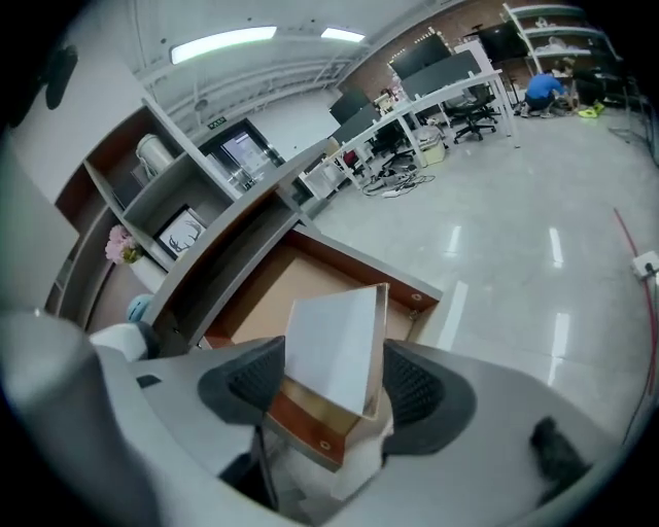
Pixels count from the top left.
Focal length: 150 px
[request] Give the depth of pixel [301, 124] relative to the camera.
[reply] ~295.3 centimeters
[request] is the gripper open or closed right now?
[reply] partly open, around a box
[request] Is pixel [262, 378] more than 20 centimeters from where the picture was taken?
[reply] No
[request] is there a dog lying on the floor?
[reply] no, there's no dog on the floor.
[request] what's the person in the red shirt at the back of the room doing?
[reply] the shirt is blue, and they're crouching
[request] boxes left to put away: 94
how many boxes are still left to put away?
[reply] there are 94 boxes left to put away.
